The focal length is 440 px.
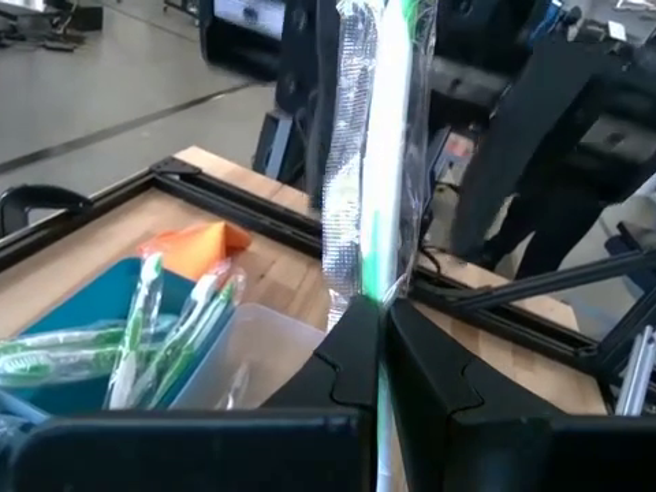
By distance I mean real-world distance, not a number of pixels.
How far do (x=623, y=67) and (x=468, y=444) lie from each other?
0.139 metres

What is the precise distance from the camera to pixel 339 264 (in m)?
0.107

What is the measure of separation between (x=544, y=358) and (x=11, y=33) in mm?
4148

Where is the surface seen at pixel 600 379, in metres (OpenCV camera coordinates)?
(0.391, 0.191, 0.618)

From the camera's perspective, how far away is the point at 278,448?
35mm

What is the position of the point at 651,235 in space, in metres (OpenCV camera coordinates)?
(1.529, -0.048, 2.036)

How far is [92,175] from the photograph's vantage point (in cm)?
225.0

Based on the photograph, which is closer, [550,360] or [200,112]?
[550,360]

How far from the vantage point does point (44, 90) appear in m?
2.873

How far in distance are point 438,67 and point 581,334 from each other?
64.6 centimetres

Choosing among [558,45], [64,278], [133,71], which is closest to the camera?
[558,45]

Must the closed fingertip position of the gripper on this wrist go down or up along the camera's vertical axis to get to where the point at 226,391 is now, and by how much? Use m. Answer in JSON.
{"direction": "down", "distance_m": 0.108}

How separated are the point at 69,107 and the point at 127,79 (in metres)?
0.782

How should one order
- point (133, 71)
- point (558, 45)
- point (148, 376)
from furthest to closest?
point (133, 71) > point (148, 376) > point (558, 45)

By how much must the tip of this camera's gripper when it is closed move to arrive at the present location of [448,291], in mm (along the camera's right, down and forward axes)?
(166, 48, 541)

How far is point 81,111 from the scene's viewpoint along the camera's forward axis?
280.1 centimetres

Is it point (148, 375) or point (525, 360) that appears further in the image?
point (525, 360)

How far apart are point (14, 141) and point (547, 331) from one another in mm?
2622

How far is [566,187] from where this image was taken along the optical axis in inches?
6.70

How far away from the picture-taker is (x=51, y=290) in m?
0.469

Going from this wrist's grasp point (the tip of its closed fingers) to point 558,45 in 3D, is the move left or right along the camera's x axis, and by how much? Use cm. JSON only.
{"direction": "right", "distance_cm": 5.7}

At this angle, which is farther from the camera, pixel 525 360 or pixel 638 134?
pixel 525 360

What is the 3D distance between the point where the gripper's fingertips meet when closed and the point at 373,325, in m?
0.022

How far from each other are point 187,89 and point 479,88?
395.2 cm

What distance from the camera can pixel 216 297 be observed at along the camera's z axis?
0.433m

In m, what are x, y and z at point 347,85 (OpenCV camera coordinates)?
(0.005, -0.040, 0.109)

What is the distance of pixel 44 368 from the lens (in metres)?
0.312
